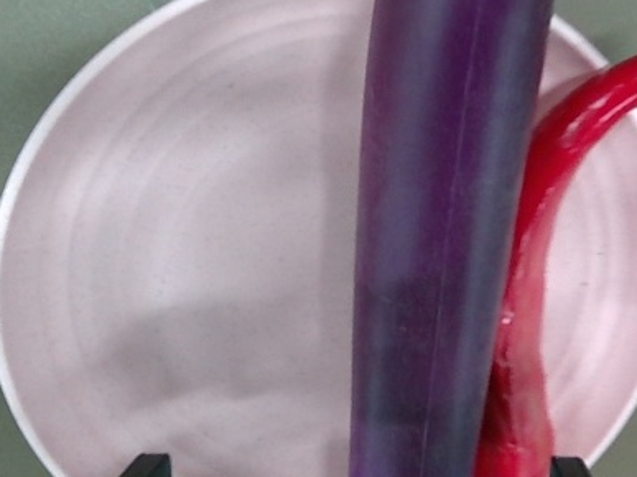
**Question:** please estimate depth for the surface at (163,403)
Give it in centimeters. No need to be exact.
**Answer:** 21 cm

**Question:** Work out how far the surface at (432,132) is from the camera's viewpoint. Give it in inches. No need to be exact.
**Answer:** 5 in

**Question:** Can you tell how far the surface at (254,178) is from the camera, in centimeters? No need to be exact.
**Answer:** 19 cm

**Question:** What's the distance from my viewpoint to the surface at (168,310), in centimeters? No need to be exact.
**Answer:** 20 cm

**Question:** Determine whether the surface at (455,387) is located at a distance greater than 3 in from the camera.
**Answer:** yes

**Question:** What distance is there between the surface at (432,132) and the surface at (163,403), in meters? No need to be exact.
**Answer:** 0.13 m

